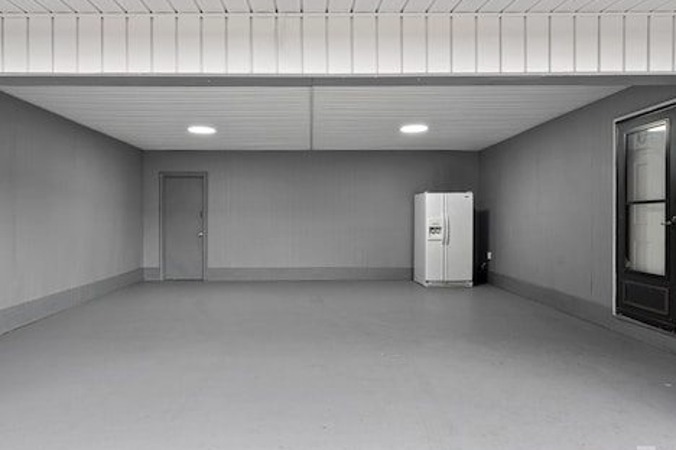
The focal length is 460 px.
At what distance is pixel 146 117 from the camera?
18.6 feet

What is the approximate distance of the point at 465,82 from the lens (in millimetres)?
2581

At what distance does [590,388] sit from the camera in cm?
320

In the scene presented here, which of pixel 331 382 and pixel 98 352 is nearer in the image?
pixel 331 382

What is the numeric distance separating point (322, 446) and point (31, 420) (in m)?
1.71

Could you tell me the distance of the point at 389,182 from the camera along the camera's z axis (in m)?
8.63

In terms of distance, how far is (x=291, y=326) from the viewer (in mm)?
4941

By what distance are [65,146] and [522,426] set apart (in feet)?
19.0

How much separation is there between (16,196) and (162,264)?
12.8 feet

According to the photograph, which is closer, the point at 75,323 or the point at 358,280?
the point at 75,323

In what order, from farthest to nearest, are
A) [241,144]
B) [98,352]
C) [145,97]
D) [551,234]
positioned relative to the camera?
[241,144], [551,234], [145,97], [98,352]

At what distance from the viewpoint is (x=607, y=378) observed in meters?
3.40

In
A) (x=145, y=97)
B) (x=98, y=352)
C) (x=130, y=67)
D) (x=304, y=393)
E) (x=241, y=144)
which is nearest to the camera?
(x=130, y=67)

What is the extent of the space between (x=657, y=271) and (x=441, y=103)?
2.63 metres

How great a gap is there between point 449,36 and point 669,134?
2.76m

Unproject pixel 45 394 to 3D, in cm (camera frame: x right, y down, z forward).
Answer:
(-194, 112, 299)

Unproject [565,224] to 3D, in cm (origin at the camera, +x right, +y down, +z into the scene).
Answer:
(280, -1, 578)

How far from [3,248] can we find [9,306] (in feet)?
1.98

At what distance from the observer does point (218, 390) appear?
3.10 m

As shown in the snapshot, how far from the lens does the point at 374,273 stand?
866 centimetres

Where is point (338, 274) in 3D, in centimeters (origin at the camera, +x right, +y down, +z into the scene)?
(1, 93, 863)

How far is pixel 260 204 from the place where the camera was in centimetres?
855

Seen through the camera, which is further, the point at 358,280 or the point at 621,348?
the point at 358,280
